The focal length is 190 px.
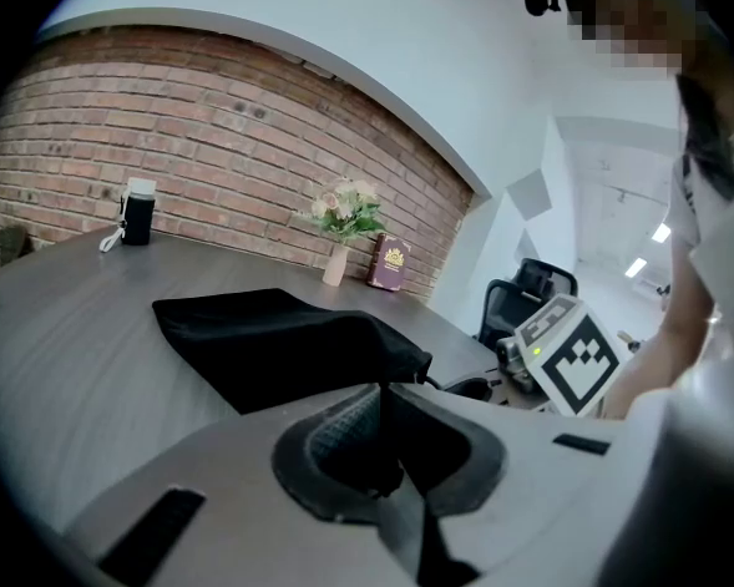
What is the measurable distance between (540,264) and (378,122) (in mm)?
913

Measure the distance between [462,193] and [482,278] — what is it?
1.619 ft

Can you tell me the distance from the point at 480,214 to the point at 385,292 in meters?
0.701

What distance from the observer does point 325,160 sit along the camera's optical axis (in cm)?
57.1

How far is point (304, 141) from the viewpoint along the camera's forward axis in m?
0.514

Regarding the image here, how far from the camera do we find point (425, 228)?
34.82 inches

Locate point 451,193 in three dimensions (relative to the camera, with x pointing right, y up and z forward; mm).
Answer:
(445, 532, 868)

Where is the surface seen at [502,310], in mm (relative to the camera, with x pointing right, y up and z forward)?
(686, -93, 818)

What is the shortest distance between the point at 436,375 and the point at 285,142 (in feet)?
2.552

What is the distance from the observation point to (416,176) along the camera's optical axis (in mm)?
744

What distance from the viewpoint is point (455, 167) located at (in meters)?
0.735

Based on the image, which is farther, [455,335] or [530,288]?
[530,288]

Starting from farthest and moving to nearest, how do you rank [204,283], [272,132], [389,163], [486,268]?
[486,268]
[389,163]
[272,132]
[204,283]

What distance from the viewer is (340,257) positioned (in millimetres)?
584

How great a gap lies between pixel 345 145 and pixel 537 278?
96.3cm

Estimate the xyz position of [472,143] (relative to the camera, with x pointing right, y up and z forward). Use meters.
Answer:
(0.468, 0.678, 0.633)

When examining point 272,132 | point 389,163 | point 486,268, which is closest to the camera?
point 272,132

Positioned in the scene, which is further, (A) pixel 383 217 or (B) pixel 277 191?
(A) pixel 383 217

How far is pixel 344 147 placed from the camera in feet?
1.891

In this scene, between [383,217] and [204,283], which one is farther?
[383,217]

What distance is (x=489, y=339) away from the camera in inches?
34.73

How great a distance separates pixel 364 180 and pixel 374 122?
9.32 inches

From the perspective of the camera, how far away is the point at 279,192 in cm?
55.6
